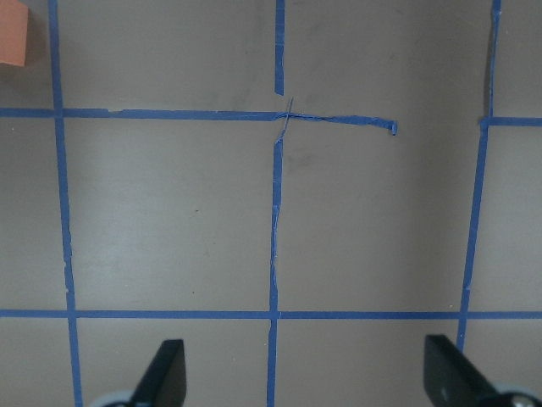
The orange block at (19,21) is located 44.2 centimetres from the end effector's fingertips.
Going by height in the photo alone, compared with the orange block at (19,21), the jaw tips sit lower.
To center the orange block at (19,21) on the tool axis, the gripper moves 27.6 centimetres left and 22.1 centimetres up.
